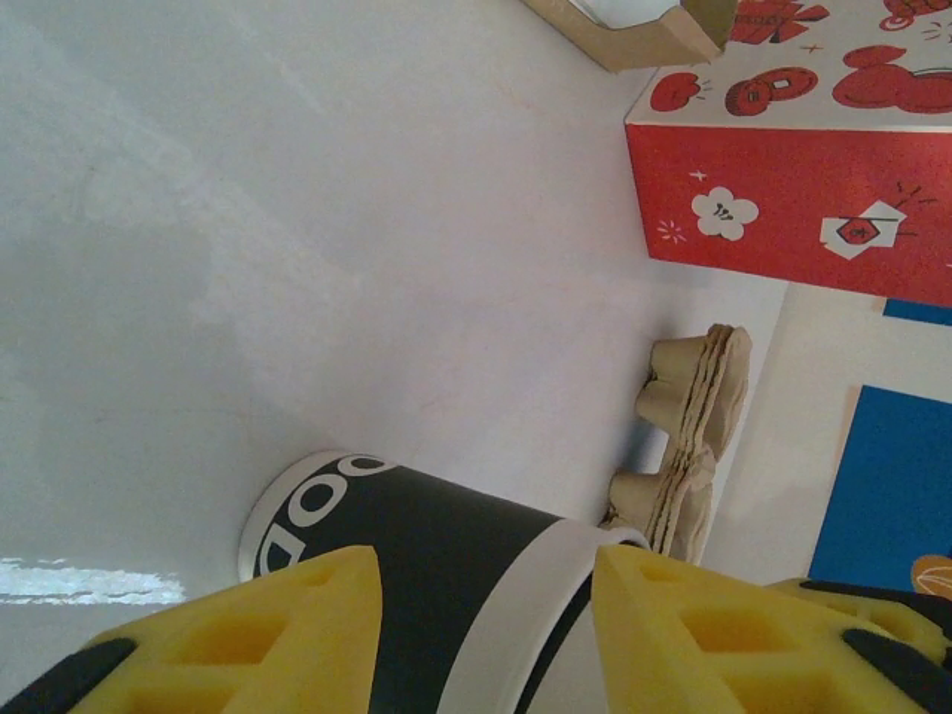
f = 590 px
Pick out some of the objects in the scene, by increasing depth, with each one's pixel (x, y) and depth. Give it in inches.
1. cardboard cup carrier: [487, 610], 4.9 in
2. cardboard box: [618, 34], 10.0 in
3. cardboard box: [817, 149], 11.2 in
4. blue card: [890, 506], 29.8 in
5. blue card: [894, 308], 33.1 in

